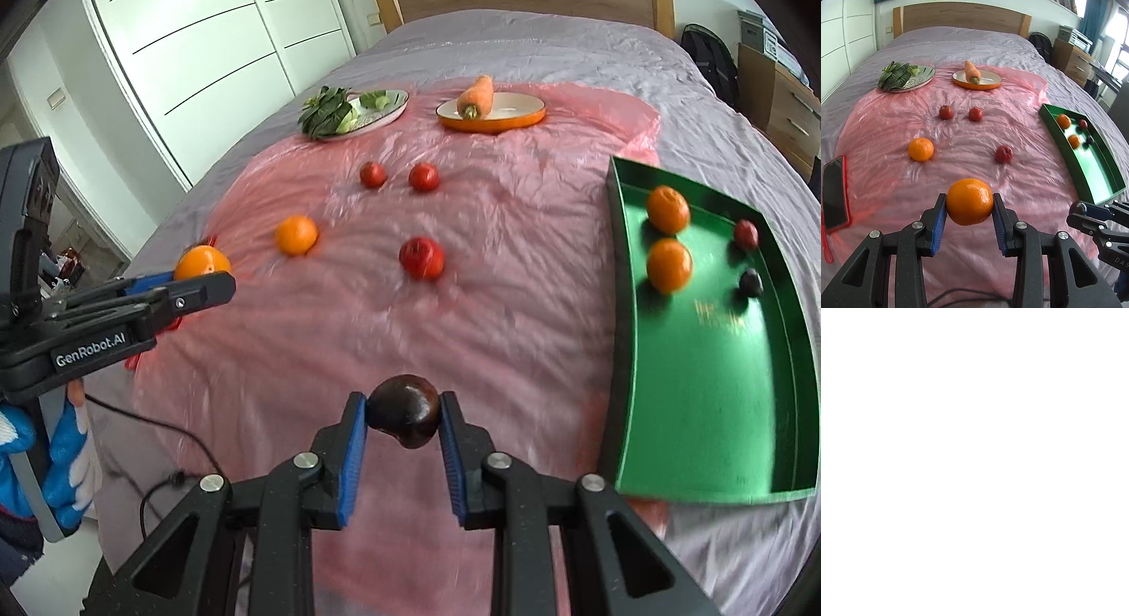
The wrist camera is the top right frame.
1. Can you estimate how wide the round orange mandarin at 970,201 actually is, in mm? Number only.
35
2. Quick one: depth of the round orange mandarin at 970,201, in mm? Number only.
98
